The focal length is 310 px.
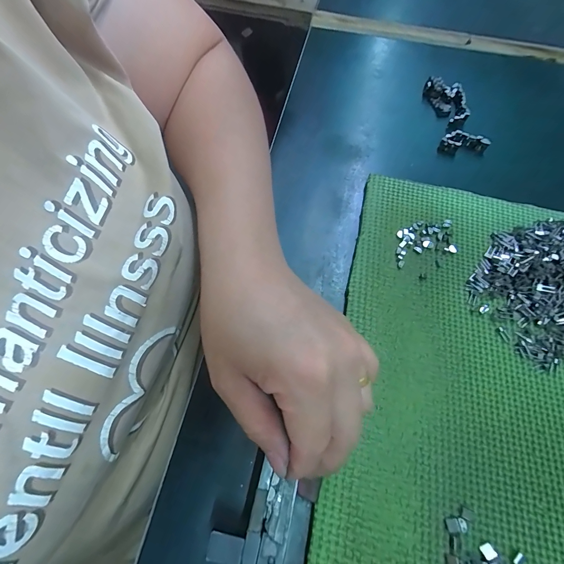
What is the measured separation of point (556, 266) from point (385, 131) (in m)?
0.205

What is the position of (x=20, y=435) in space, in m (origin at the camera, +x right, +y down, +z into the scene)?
(-0.103, 0.060, 0.123)

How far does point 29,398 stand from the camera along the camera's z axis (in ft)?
0.413

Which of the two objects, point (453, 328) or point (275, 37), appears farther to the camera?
point (275, 37)

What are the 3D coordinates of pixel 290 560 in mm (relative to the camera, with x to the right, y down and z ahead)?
(5, 160, 179)

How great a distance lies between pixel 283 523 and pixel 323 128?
336 millimetres

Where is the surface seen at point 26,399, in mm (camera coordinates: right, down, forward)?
(-103, 47, 125)

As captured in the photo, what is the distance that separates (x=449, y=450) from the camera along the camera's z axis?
196 millimetres

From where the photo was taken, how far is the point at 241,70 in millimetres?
249

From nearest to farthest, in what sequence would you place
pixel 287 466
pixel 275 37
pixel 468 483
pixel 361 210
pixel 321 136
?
pixel 287 466, pixel 468 483, pixel 361 210, pixel 321 136, pixel 275 37

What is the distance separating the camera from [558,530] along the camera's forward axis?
0.595 ft

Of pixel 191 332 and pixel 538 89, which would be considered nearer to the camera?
pixel 191 332

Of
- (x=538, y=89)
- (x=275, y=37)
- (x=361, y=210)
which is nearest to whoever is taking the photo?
(x=361, y=210)

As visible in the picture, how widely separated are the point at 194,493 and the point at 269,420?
0.086 m

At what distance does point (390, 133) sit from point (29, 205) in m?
0.328

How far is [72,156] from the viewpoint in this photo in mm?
134

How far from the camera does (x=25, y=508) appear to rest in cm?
12.3

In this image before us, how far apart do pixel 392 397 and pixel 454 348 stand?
0.196 ft

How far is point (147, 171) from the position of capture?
0.541 feet

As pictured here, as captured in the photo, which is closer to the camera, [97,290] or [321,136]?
[97,290]

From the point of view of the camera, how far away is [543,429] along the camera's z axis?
203mm

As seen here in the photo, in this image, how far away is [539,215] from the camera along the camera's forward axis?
275mm

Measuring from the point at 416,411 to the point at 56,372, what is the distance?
0.668 ft
